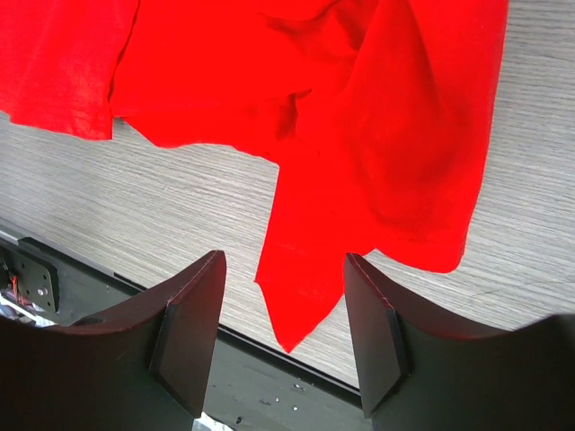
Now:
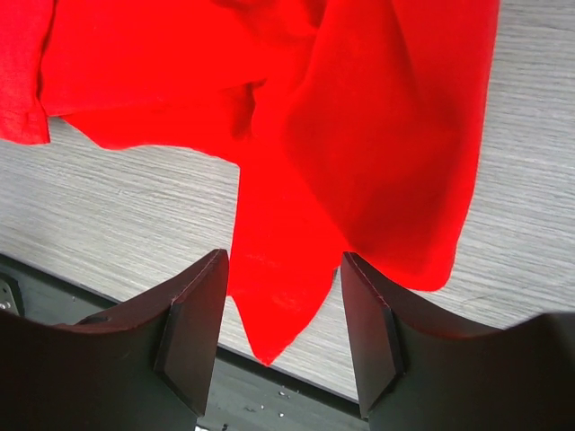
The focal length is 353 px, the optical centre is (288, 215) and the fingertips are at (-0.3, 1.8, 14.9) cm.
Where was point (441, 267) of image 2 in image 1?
[453, 254]
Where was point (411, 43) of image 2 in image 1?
[433, 64]
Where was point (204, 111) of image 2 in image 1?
[253, 116]
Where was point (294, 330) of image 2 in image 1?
[314, 321]
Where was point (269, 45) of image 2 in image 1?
[314, 62]
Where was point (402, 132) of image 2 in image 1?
[423, 137]
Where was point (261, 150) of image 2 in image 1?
[300, 150]
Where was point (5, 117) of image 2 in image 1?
[77, 116]
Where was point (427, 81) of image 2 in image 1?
[445, 95]
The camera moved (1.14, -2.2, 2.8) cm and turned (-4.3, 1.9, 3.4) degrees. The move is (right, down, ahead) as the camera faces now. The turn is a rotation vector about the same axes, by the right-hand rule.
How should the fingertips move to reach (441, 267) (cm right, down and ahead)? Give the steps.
In image 1: (453, 254)
Lens distortion: small
With the camera's turn undone = (453, 254) rotated by (4.3, -1.9, -3.4) degrees = (439, 218)
Shift in y = 218 - 267 = -49 px
Pixels from centre = 218 - 215 = 3 px
Depth = (focal length * move down - pixels from centre * move ahead) / shift = (353 * (-2.2) - 3 * 2.8) / (-49) = (-776.6 - 8.4) / (-49) = -785 / (-49) = 16.0 cm
Right of the camera = (x - centre x) * depth / focal length = (441 - 288) * 16.0 / 353 = 6.9 cm
Down from the camera = (y - centre y) * depth / focal length = (267 - 215) * 16.0 / 353 = 2.4 cm
Offset = (right, down, depth) - fingertips = (6.9, 2.4, 16.0) - (-0.3, 1.8, 14.9) = (7.2, 0.6, 1.1) cm
Between the fingers? no
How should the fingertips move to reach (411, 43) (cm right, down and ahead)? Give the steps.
In image 1: (433, 64)
Lens distortion: small
With the camera's turn undone = (433, 64) rotated by (4.3, -1.9, -3.4) degrees = (414, 25)
Shift in y = 25 - 43 = -18 px
Pixels from centre = 25 - 215 = -190 px
Depth = (focal length * move down - pixels from centre * move ahead) / shift = (353 * (-2.2) - (-190) * 2.8) / (-18) = (-776.6 - (-532)) / (-18) = -244.6 / (-18) = 13.6 cm
Right of the camera = (x - centre x) * depth / focal length = (411 - 288) * 13.6 / 353 = 4.7 cm
Down from the camera = (y - centre y) * depth / focal length = (43 - 215) * 13.6 / 353 = -6.6 cm
Offset = (right, down, depth) - fingertips = (4.7, -6.6, 13.6) - (-0.3, 1.8, 14.9) = (5.0, -8.4, -1.3) cm
Between the fingers? no
